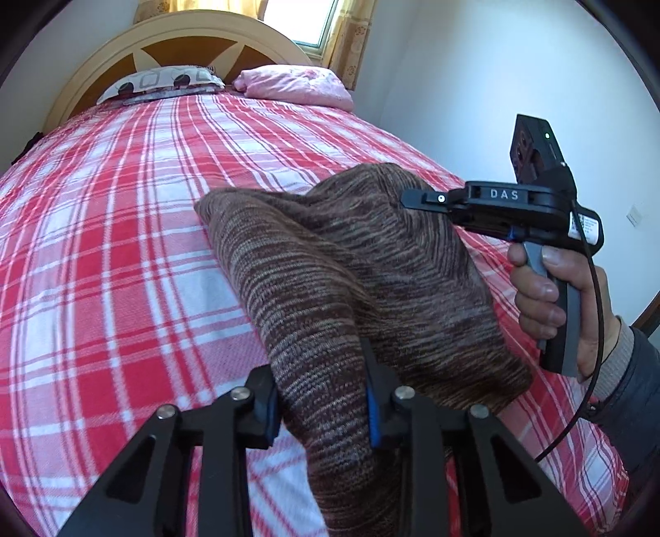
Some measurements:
- depth excess of pixel <359, 155> over pixel <146, 233>: 12.7 in
- the bed near <123, 256> distance from lens: 6.9 in
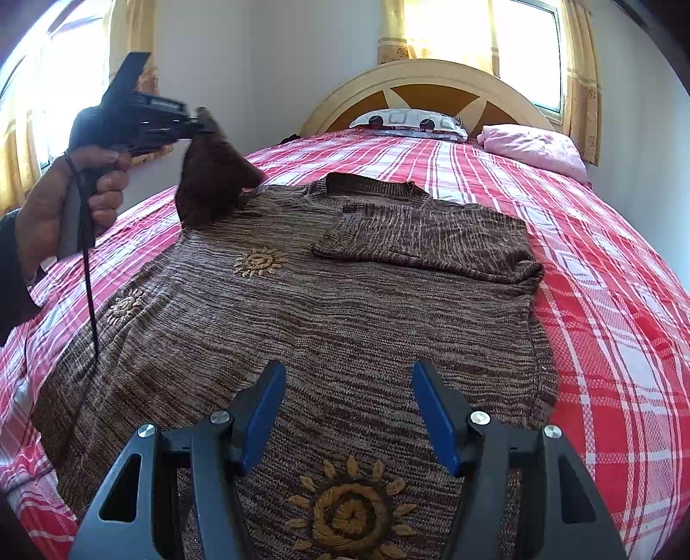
- depth excess of pixel <534, 103> over the brown knit sweater near <327, 326>: 33.9 in
- pixel <250, 290> distance from lens: 8.2 in
